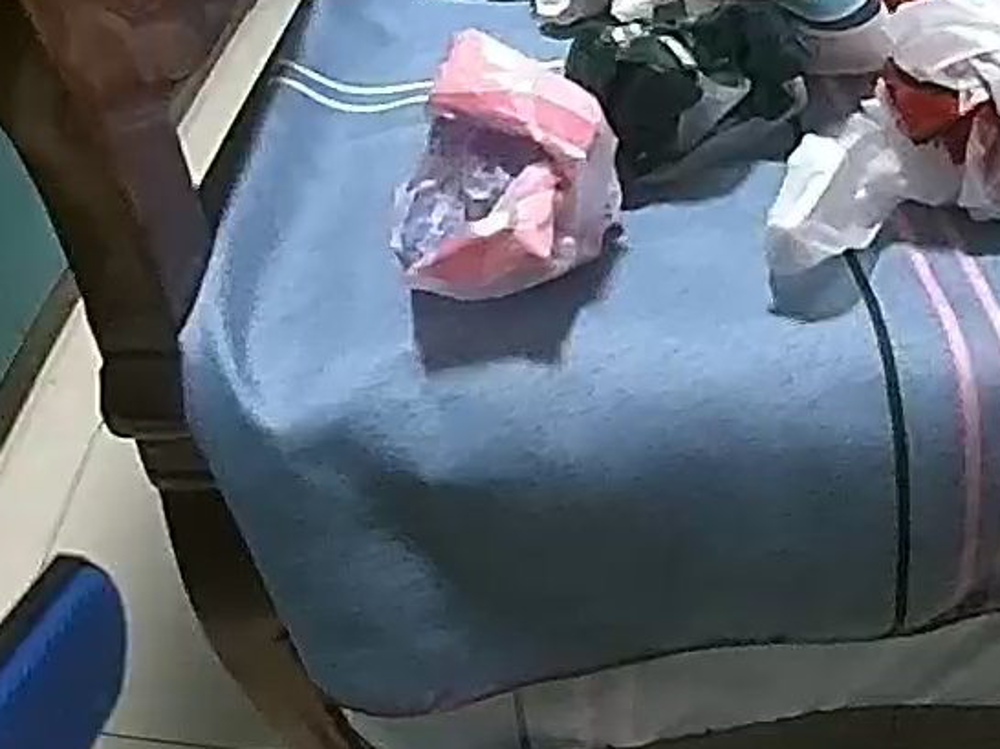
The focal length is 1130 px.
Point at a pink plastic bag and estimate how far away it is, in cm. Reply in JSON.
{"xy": [513, 196], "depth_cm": 29.9}
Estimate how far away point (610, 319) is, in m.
0.316
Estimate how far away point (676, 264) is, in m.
0.332
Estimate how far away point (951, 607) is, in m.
0.326
